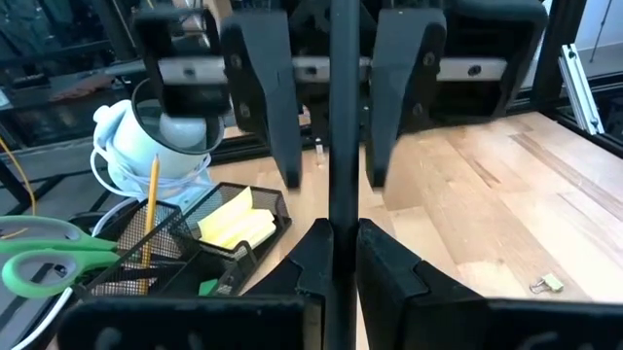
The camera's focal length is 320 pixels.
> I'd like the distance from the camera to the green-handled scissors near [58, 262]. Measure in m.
0.246 meters
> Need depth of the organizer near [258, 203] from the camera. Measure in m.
0.399 meters
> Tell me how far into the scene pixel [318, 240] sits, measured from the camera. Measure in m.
0.084 meters
